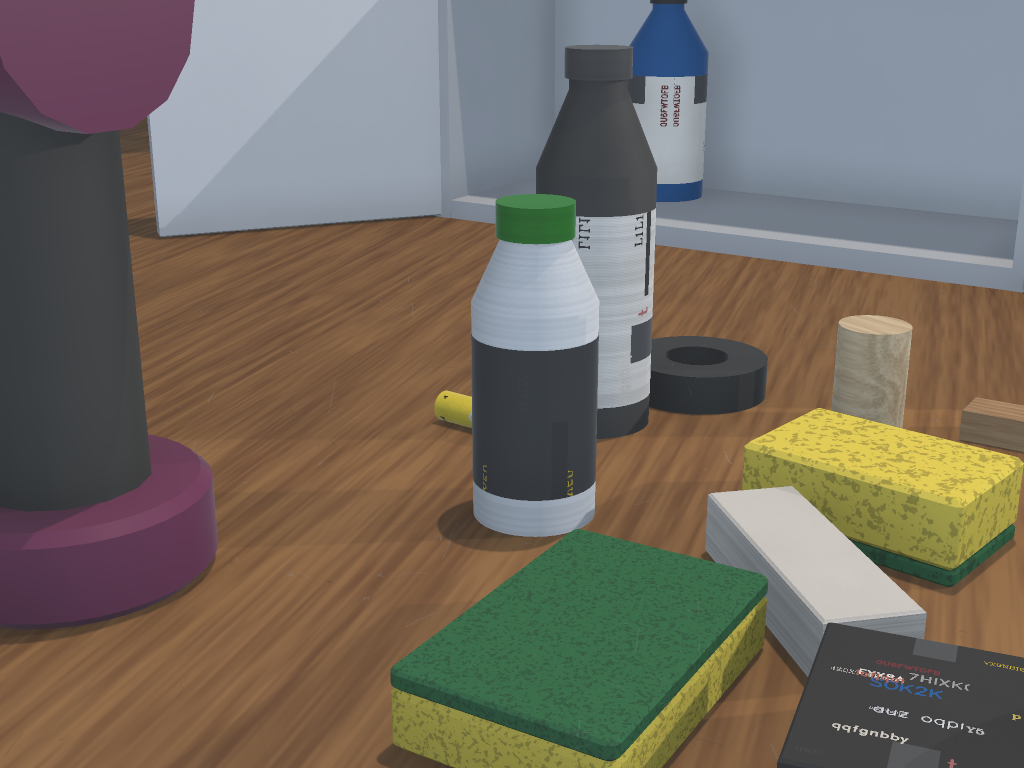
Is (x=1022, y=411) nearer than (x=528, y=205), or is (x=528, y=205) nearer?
(x=528, y=205)

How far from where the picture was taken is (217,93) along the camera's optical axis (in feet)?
3.265

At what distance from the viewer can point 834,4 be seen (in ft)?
3.405

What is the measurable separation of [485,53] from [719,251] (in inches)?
11.06

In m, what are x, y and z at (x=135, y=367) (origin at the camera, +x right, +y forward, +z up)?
(-0.131, 0.452, 0.006)

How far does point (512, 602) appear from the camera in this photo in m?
0.398

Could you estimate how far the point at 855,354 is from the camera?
59.6 centimetres

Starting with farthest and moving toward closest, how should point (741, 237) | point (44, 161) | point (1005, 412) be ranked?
point (741, 237) > point (1005, 412) > point (44, 161)

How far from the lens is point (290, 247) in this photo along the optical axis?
3.233 ft

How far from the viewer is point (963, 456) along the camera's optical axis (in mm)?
491

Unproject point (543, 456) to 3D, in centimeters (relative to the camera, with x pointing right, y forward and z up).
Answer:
(1.2, 49.1, -2.7)

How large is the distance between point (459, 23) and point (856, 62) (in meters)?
0.319

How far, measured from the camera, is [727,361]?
0.651 metres

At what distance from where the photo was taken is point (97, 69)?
1.304 feet

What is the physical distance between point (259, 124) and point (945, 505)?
0.703m

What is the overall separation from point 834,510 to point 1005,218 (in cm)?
61.3

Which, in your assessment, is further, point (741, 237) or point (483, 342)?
point (741, 237)
